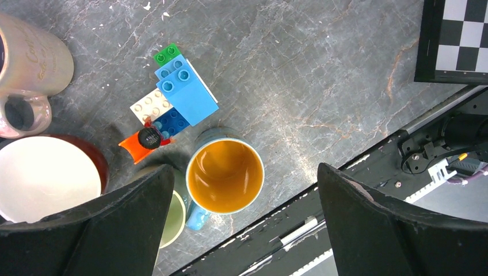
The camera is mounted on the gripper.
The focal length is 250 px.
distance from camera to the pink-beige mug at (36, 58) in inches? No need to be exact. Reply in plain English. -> 10 in or so.
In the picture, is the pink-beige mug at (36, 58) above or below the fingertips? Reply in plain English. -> The pink-beige mug at (36, 58) appears above the fingertips in the picture.
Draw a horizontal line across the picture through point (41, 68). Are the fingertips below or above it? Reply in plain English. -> In the picture, the fingertips are below point (41, 68).
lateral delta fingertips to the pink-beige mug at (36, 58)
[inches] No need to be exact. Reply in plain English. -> About 8 in left.
